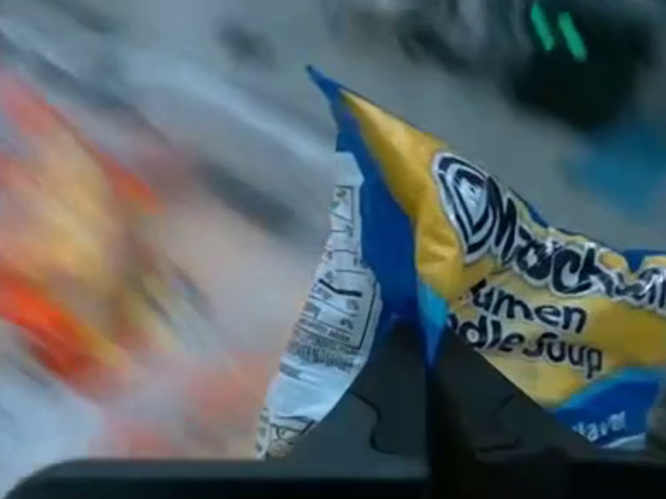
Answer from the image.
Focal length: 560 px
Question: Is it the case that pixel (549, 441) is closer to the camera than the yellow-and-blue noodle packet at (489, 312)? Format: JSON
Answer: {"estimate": true}

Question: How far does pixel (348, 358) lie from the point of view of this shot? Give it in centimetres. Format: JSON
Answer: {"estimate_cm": 10.4}

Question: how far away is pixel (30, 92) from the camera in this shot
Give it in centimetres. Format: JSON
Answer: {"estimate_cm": 48.9}

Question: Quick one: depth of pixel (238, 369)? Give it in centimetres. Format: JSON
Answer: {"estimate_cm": 34.8}

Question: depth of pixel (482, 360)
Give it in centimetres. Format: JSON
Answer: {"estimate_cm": 8.4}

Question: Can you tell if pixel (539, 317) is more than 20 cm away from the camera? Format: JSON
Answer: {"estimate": false}

